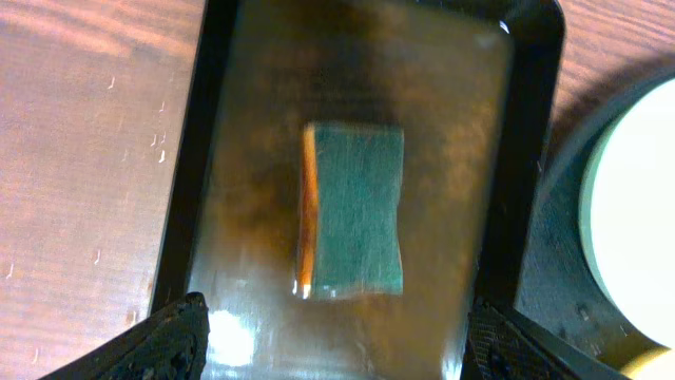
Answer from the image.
Are you pointing at the green sponge seen at column 352, row 159 closely enough that the miss is under 3 cm? True or false?

True.

Is the small rectangular tray seen at column 437, row 68 on the gripper's right or left side?

Right.

Distance the end effector must still advance to draw even with the small rectangular tray seen at column 437, row 68, in cm?

15.6 cm.

Up or down, going by the wrist camera, to point the end effector at the small rectangular tray seen at column 437, row 68?

Up.

Moving forward 20 cm along where it's aimed, does the hand stay short of the green sponge seen at column 352, row 159? True or false?

False.

